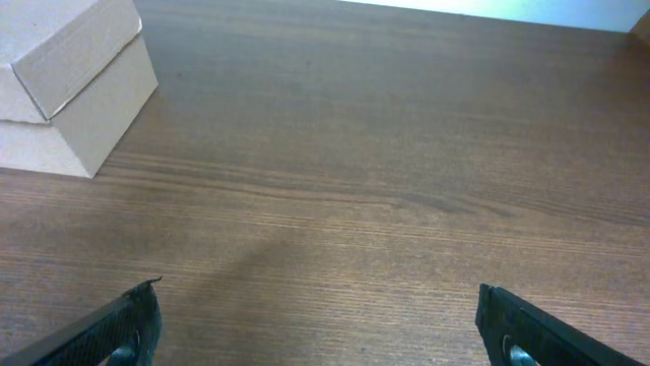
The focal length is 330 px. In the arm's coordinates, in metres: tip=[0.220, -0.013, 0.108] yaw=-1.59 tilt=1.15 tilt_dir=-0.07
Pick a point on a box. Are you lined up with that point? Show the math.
Box: pixel (77, 77)
Where the gripper would land if lowered vertically: below the picture
Gap right in the picture ≈ -0.169 m
Gap up in the picture ≈ 0.169 m
Picture right, in the arm's axes = (cos(yaw), sin(yaw)) = (cos(-1.59), sin(-1.59)) = (-0.019, -1.000)
Picture up, in the arm's axes = (-sin(yaw), cos(yaw)) = (1.000, -0.019)
Move = gap right * picture right + gap up * picture up = -0.169 * (-0.019, -1.000) + 0.169 * (1.000, -0.019) = (0.172, 0.166) m
Target = tip + move = (0.220, -0.013) + (0.172, 0.166) = (0.392, 0.153) m
Length of the move = sqrt(0.172^2 + 0.166^2) = 0.239 m
Lined up (within 0.02 m)? 0.239 >= 0.02, so no
